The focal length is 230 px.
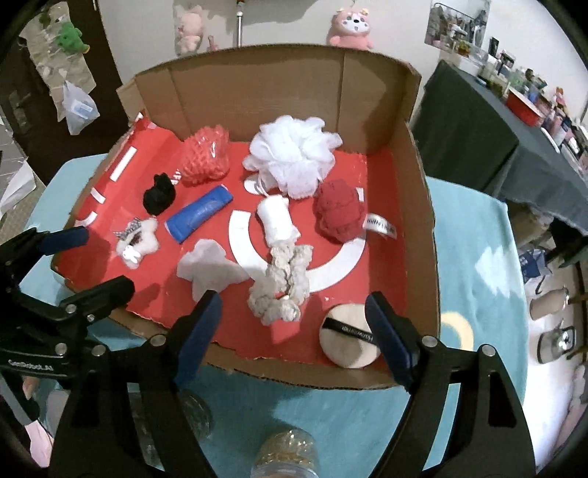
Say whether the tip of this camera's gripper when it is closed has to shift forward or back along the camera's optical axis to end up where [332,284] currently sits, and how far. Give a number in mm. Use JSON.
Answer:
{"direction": "forward", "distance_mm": 64}

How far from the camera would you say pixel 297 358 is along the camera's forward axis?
158mm

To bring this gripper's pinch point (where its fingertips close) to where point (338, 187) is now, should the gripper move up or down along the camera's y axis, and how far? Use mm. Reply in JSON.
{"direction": "up", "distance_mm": 82}

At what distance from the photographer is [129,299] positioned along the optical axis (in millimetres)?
115

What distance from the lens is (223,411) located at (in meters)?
0.14

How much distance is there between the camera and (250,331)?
0.563 ft

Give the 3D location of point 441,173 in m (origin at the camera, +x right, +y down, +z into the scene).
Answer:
(0.595, -0.244, 0.740)

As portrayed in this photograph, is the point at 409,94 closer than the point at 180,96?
Yes

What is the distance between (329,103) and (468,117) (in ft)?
2.20

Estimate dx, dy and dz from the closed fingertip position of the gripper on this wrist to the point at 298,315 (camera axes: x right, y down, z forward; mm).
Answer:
(3, 21, 24)

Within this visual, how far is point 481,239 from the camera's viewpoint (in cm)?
21.3

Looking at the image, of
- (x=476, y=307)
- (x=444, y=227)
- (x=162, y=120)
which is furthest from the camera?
(x=162, y=120)

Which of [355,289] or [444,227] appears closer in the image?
[355,289]

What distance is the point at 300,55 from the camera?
180mm

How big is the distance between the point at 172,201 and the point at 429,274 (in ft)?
0.88

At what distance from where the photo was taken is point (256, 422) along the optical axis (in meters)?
0.14

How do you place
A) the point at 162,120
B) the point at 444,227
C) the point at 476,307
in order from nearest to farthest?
the point at 476,307 < the point at 444,227 < the point at 162,120

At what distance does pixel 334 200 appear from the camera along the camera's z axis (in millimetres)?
203

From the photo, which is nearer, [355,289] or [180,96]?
[355,289]

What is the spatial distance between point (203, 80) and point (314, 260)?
247mm

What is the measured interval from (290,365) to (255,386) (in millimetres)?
40

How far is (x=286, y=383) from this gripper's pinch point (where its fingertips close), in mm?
57

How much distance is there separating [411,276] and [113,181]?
353mm

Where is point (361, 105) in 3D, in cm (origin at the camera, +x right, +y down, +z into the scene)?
(7.8, -14.5, 21.8)

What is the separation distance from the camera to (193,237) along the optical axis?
218mm

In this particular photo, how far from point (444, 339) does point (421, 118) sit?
1121 mm

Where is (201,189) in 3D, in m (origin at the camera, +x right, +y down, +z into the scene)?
(-0.108, -0.054, 0.252)
